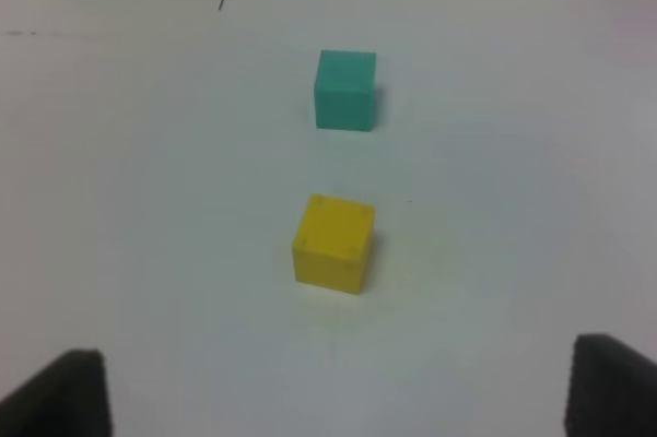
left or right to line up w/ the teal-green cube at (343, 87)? Right.
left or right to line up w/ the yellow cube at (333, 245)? Right.
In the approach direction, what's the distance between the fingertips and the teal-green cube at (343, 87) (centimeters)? 36.0 centimeters.
